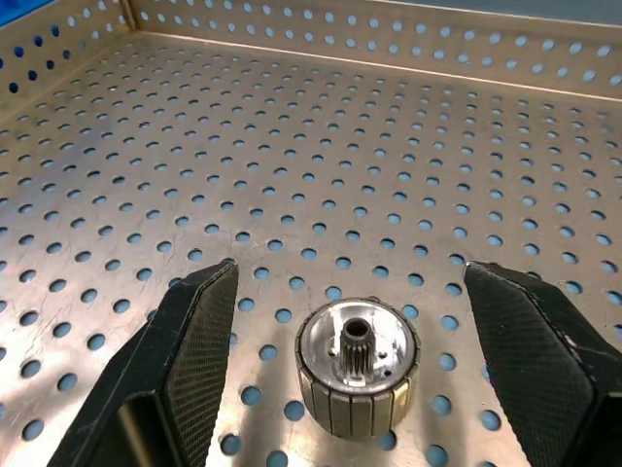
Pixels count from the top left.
Please identify which of pixel (225, 450) and pixel (398, 25) is nearest the camera.
[a] pixel (225, 450)
[b] pixel (398, 25)
Answer: [a]
I need to know: is pixel (41, 182) nearer the camera than pixel (327, 409) is?
[a] Yes
[b] No
Answer: [b]
Does pixel (294, 24) or pixel (364, 275) sit farther from the camera?
[a] pixel (294, 24)
[b] pixel (364, 275)
Answer: [a]
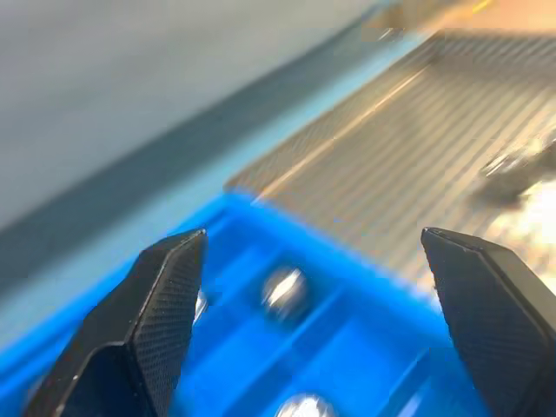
Please identify which of pixel (376, 356) and pixel (498, 265) is nearest the camera.
[a] pixel (376, 356)
[b] pixel (498, 265)
Answer: [b]
I need to know: is pixel (450, 218) nearer the camera than pixel (367, 92) is?
[a] Yes
[b] No
Answer: [a]
Does pixel (462, 215) or pixel (102, 307) sit farther from the camera?
[a] pixel (462, 215)
[b] pixel (102, 307)
Answer: [a]
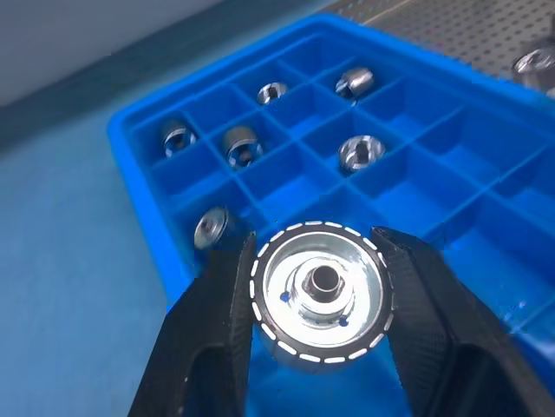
Please identify which of pixel (402, 373) and pixel (399, 24) is nearest the camera.
[a] pixel (402, 373)
[b] pixel (399, 24)
Answer: [a]
I need to know: is pixel (312, 101) nearer the camera than pixel (531, 156) is?
[a] Yes
[b] No
Answer: [b]
Does pixel (531, 168) or pixel (395, 102) sit farther from the camera?
[a] pixel (395, 102)
[b] pixel (531, 168)
Answer: [a]
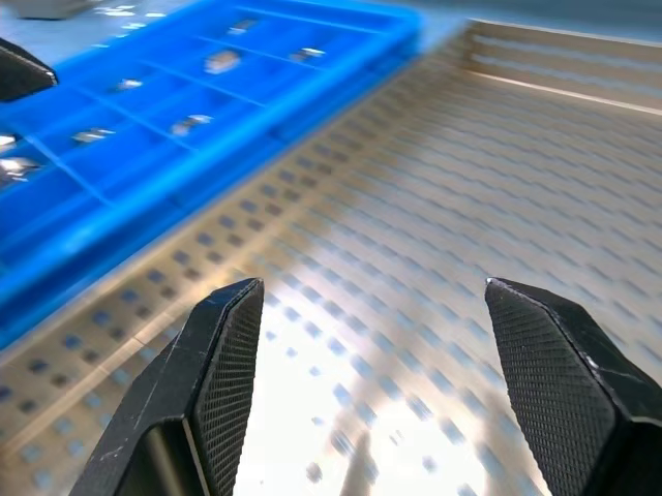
Please identify which of pixel (532, 359) and pixel (409, 216) is nearest the camera.
[a] pixel (532, 359)
[b] pixel (409, 216)
Answer: [a]
I need to know: is pixel (606, 292) nearer the camera than pixel (557, 459) is?
[a] No
[b] Yes
Answer: [a]
Does pixel (437, 224) or pixel (377, 20) sit farther from the camera?
[a] pixel (377, 20)
[b] pixel (437, 224)
Answer: [a]
